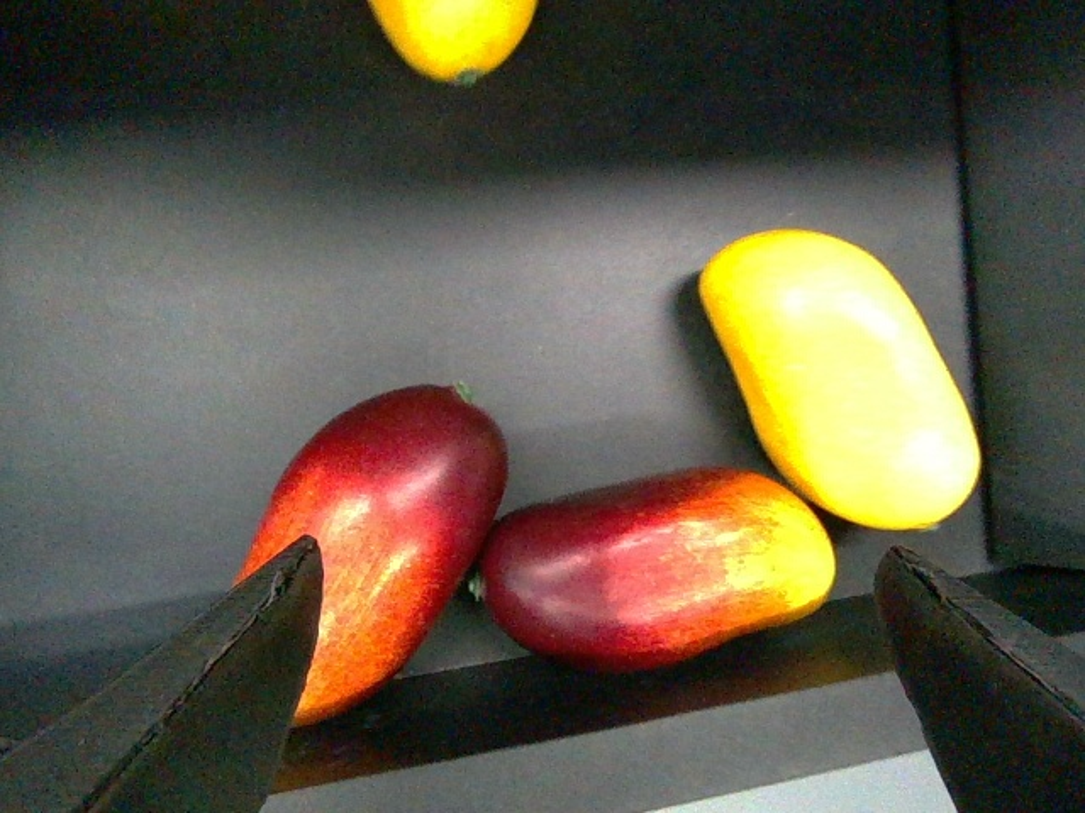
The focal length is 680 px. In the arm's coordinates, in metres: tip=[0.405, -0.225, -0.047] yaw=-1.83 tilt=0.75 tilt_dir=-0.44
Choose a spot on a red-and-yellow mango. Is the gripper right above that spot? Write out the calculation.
Red-and-yellow mango: at (653, 568)
Going straight down, the gripper lands at: (504, 562)
Offset right in the image ≈ 0.045 m
Offset up in the image ≈ -0.001 m
Image right, in the arm's axes = (cos(yaw), sin(yaw)) = (cos(-1.83), sin(-1.83)) = (-0.256, -0.967)
Image up, in the arm's axes = (-sin(yaw), cos(yaw)) = (0.967, -0.256)
Move = offset right · image right + offset up · image up = 0.045 · (-0.256, -0.967) + (-0.001) · (0.967, -0.256) = (-0.012, -0.043) m
Target = tip + move = (0.405, -0.225) + (-0.012, -0.043) = (0.393, -0.268) m
Distance to move = √((-0.012)² + (-0.043)²) = 0.045 m
Lined up (within 0.02 m)? 0.045 ≥ 0.02, so no
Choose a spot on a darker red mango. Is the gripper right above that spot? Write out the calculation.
Darker red mango: at (382, 544)
Going straight down, the gripper lands at: (504, 562)
Offset right in the image ≈ -0.036 m
Offset up in the image ≈ 0.005 m
Image right, in the arm's axes = (cos(yaw), sin(yaw)) = (cos(-1.83), sin(-1.83)) = (-0.256, -0.967)
Image up, in the arm's axes = (-sin(yaw), cos(yaw)) = (0.967, -0.256)
Move = offset right · image right + offset up · image up = -0.036 · (-0.256, -0.967) + 0.005 · (0.967, -0.256) = (0.014, 0.034) m
Target = tip + move = (0.405, -0.225) + (0.014, 0.034) = (0.419, -0.191) m
Distance to move = √(0.014² + 0.034²) = 0.037 m
Lined up (within 0.02 m)? 0.037 ≥ 0.02, so no
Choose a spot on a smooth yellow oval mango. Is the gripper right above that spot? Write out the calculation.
Smooth yellow oval mango: at (840, 381)
Going straight down, the gripper lands at: (504, 562)
Offset right in the image ≈ 0.106 m
Offset up in the image ≈ 0.059 m
Image right, in the arm's axes = (cos(yaw), sin(yaw)) = (cos(-1.83), sin(-1.83)) = (-0.256, -0.967)
Image up, in the arm's axes = (-sin(yaw), cos(yaw)) = (0.967, -0.256)
Move = offset right · image right + offset up · image up = 0.106 · (-0.256, -0.967) + 0.059 · (0.967, -0.256) = (0.030, -0.118) m
Target = tip + move = (0.405, -0.225) + (0.030, -0.118) = (0.435, -0.343) m
Distance to move = √(0.030² + (-0.118)²) = 0.122 m
Lined up (within 0.02 m)? 0.122 ≥ 0.02, so no
